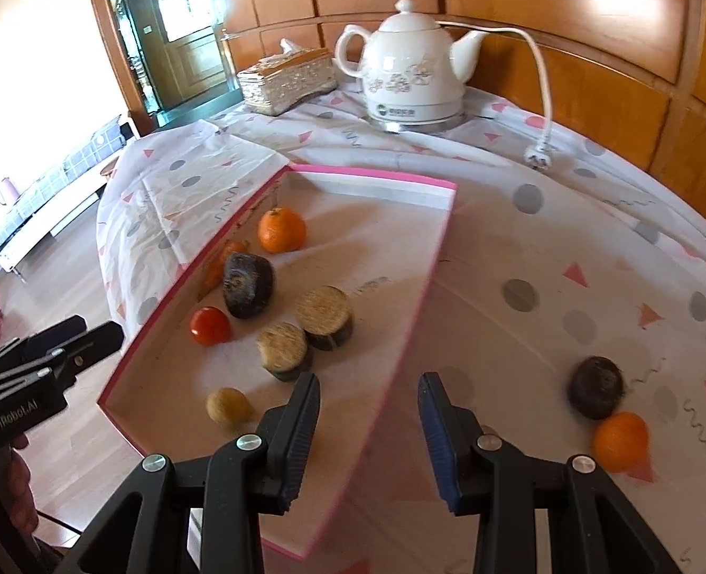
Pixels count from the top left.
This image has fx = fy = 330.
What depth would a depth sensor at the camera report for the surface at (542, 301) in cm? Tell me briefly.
21.7 centimeters from the camera.

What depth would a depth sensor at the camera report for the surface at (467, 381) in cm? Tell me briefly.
19.0 centimeters from the camera.

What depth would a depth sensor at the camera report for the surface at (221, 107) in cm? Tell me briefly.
67.5 centimeters from the camera.

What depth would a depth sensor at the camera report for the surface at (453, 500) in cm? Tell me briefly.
6.1 centimeters from the camera.

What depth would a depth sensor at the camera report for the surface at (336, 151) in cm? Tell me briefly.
38.2 centimeters from the camera.

